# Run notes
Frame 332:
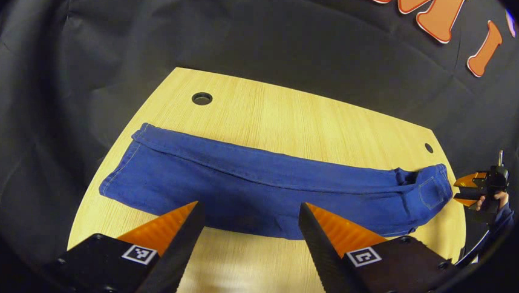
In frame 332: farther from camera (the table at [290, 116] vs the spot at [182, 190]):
The table at [290, 116]
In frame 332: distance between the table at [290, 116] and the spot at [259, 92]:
13.4 cm
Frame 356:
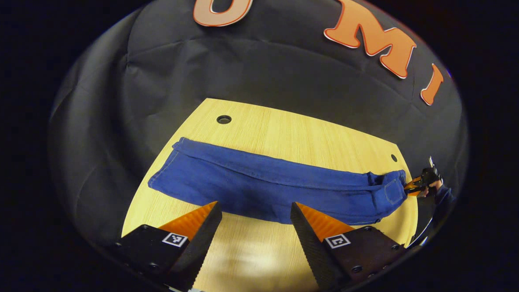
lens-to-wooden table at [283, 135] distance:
50.6 cm
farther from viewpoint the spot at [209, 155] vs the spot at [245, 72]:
The spot at [245, 72]
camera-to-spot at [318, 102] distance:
50.6 cm
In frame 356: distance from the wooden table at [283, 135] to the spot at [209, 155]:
27.4 cm
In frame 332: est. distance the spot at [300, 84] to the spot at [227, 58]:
24.1 cm
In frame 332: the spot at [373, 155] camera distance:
48.9 cm
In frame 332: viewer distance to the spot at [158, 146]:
35.6 cm
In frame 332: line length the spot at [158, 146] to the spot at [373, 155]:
54.8 cm
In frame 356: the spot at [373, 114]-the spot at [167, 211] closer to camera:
The spot at [167, 211]
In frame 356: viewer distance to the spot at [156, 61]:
36.8 cm
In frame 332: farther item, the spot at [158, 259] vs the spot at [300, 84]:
The spot at [300, 84]
